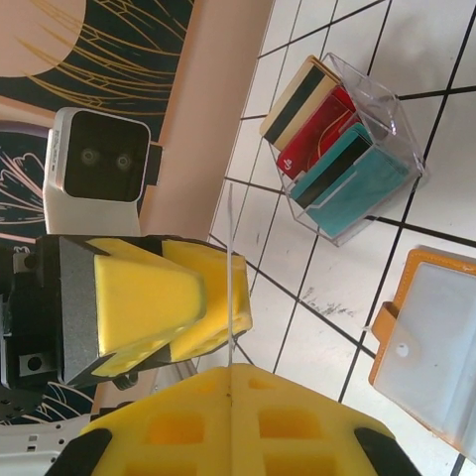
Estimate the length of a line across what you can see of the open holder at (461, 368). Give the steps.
Physical size ≈ 10.9 cm
Edges: (454, 259), (454, 447)
Apparent size = 447 - 259 = 188 px
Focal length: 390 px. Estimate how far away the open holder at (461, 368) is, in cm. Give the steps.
Depth = focal length · physical size / apparent size = 390 · 10.9 / 188 = 22.6 cm
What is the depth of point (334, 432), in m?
0.062
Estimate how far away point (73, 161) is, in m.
0.185
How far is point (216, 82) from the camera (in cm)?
69.0
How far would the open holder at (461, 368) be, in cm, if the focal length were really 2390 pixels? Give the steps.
Depth = focal length · physical size / apparent size = 2390 · 10.9 / 188 = 138.6 cm
